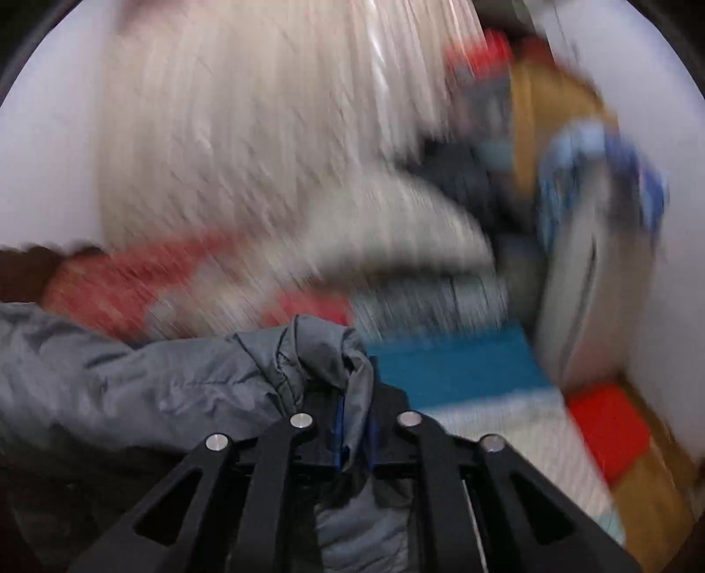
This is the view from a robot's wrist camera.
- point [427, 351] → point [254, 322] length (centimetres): 43
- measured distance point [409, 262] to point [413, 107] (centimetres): 69
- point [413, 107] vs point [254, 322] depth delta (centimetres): 17
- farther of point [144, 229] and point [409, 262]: point [144, 229]
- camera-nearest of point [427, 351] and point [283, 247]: point [427, 351]
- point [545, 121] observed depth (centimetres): 43
